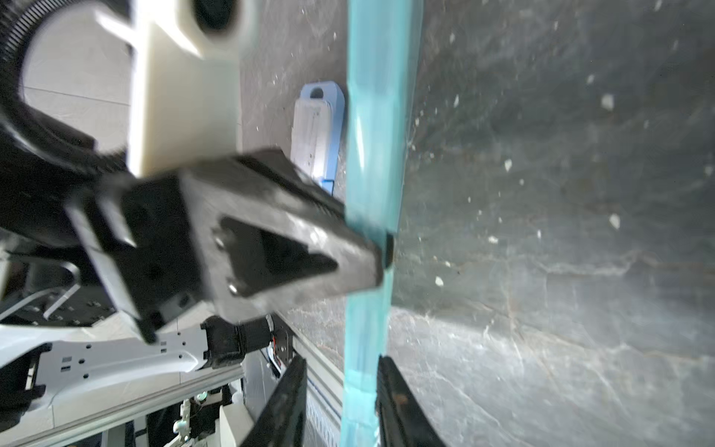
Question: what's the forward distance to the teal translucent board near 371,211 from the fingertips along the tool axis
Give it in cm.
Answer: Around 1.6 cm forward.

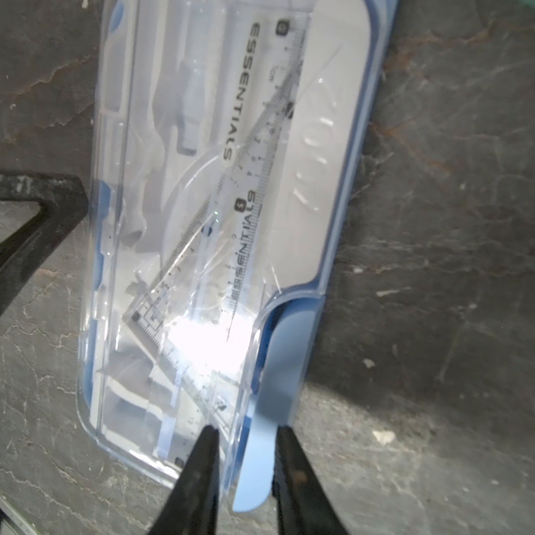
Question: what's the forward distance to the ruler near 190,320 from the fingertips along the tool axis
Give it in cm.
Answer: Around 3.3 cm forward.

